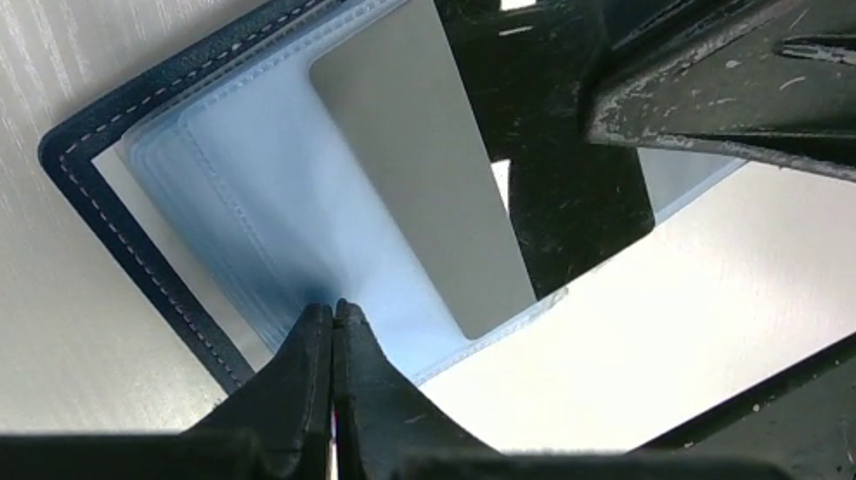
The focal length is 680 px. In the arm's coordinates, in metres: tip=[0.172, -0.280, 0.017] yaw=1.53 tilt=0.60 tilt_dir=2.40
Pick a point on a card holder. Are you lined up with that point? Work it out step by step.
Card holder: at (168, 167)
Spot straight below the gripper: (321, 305)
Offset right in the picture ~ -0.032 m
Offset up in the picture ~ 0.041 m
Picture right, in the arm's axes = (cos(yaw), sin(yaw)) = (cos(1.53), sin(1.53)) = (0.041, 0.999)
Picture up, in the arm's axes = (-sin(yaw), cos(yaw)) = (-0.999, 0.041)
Move = offset right * picture right + offset up * picture up = -0.032 * (0.041, 0.999) + 0.041 * (-0.999, 0.041) = (-0.042, -0.030) m
New position = tip + move = (0.172, -0.280) + (-0.042, -0.030) = (0.130, -0.310) m
Distance to move = sqrt((-0.042)**2 + (-0.030)**2) = 0.052 m
Lined up (within 0.02 m)? 0.052 >= 0.02, so no
